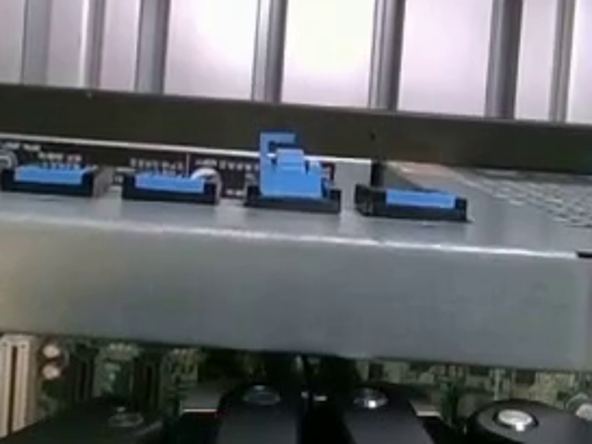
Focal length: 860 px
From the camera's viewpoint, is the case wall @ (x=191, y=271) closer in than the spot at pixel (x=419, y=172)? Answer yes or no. yes
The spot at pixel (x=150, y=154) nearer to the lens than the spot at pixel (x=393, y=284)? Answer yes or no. no
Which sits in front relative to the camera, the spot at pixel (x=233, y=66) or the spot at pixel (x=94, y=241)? spot at pixel (x=94, y=241)
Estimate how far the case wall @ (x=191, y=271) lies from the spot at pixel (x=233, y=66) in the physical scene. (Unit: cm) 17.5
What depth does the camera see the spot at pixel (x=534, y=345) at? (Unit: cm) 12.3
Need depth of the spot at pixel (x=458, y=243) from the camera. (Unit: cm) 12.2
